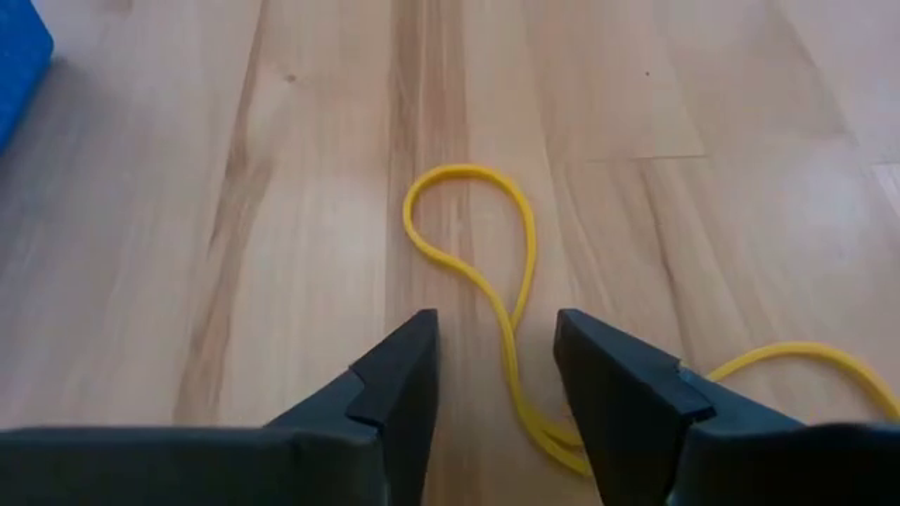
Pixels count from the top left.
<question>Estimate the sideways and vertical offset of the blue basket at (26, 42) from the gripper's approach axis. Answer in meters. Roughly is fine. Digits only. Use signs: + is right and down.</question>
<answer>-0.14, -0.07</answer>
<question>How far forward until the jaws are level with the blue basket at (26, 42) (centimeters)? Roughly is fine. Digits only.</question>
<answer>5</answer>
